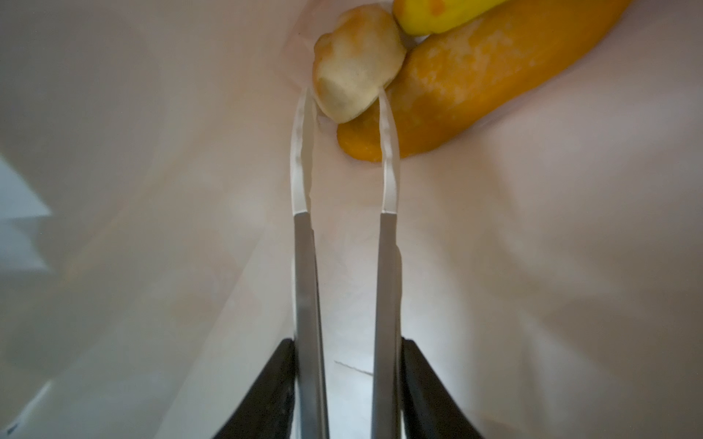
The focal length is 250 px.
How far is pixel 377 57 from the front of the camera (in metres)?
0.154

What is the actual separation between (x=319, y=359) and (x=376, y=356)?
20 mm

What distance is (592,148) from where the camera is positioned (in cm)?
14.9

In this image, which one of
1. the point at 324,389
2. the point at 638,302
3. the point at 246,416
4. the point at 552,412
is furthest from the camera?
the point at 552,412

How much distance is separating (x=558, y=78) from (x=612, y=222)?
91 mm

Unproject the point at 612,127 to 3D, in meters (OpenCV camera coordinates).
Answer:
(0.154, -0.047, 0.144)

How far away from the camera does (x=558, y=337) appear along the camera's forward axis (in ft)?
0.510

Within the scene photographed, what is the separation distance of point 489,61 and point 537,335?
165 millimetres

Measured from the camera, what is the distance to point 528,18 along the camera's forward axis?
125mm

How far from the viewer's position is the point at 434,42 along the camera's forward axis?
15.1 cm

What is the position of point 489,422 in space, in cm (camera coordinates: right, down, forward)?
(10.2, 14.2, 17.7)

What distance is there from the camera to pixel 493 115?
184 mm

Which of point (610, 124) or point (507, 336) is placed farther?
point (507, 336)

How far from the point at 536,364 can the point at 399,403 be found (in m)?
0.139

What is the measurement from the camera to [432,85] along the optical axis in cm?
15.7

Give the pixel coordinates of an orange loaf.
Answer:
(487, 76)

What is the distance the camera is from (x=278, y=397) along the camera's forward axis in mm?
72
